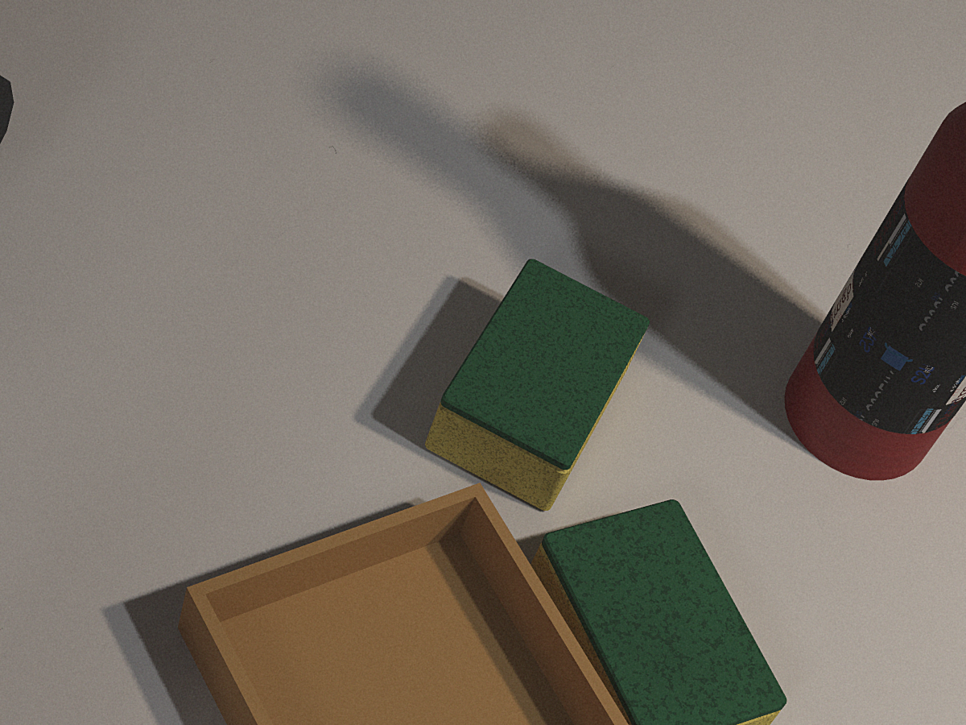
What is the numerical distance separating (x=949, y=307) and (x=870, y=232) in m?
0.209

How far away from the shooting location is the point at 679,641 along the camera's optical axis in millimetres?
842

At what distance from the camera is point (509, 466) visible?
2.919 ft

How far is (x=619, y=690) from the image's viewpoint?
0.823 meters

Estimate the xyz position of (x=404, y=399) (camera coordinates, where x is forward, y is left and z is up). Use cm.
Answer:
(92.3, 3.6, -1.7)

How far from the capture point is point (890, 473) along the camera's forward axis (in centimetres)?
95.7

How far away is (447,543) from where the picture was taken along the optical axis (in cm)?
87.8

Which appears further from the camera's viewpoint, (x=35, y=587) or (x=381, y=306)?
(x=381, y=306)

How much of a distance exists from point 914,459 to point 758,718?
180mm

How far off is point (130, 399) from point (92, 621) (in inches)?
4.47

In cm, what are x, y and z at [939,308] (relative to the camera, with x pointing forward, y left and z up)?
(86.0, -19.8, 2.3)

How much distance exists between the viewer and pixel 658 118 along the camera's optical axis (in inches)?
42.35

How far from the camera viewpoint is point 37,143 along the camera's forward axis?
96.4cm

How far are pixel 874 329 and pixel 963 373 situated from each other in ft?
0.148

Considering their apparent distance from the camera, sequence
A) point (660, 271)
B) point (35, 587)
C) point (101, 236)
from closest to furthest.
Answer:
1. point (35, 587)
2. point (101, 236)
3. point (660, 271)

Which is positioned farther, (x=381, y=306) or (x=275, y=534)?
(x=381, y=306)

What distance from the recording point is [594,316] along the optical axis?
3.038ft
